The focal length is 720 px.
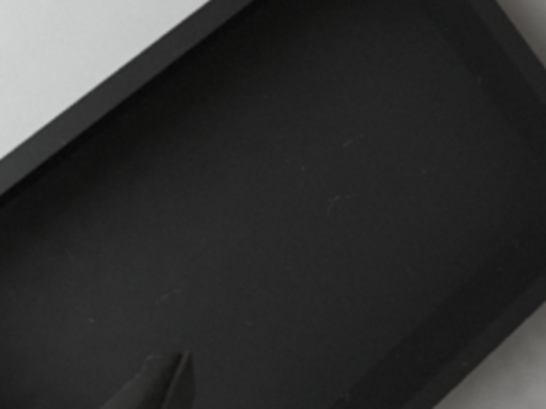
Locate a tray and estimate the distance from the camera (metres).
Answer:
(235, 240), 0.241 metres

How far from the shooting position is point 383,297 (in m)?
0.248

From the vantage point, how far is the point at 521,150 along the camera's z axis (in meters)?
0.248

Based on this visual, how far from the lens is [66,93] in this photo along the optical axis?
0.234 m

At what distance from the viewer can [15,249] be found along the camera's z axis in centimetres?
23.5

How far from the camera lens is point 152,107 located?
23.4 centimetres

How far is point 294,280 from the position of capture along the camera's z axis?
24.4 cm

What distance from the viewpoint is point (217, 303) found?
0.795 feet

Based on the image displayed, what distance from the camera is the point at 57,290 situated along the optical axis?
237 millimetres
